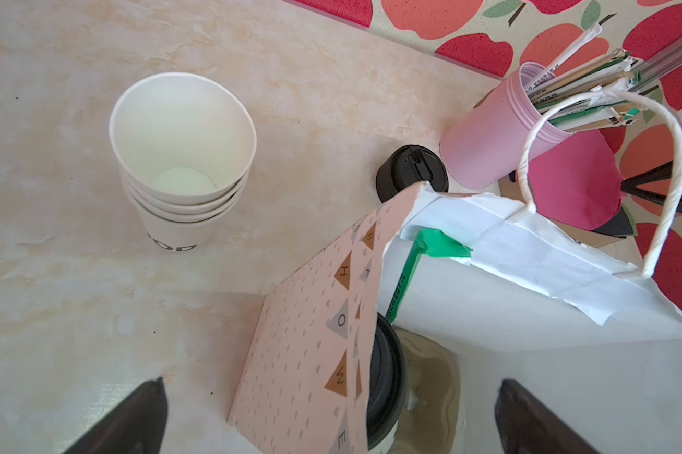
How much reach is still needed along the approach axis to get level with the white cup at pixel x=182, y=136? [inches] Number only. 8.3
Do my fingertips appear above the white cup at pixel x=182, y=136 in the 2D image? no
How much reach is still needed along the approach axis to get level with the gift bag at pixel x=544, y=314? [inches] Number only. 4.7
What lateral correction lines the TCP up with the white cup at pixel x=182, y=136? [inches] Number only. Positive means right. -4.7
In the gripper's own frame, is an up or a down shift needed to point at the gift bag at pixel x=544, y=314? down
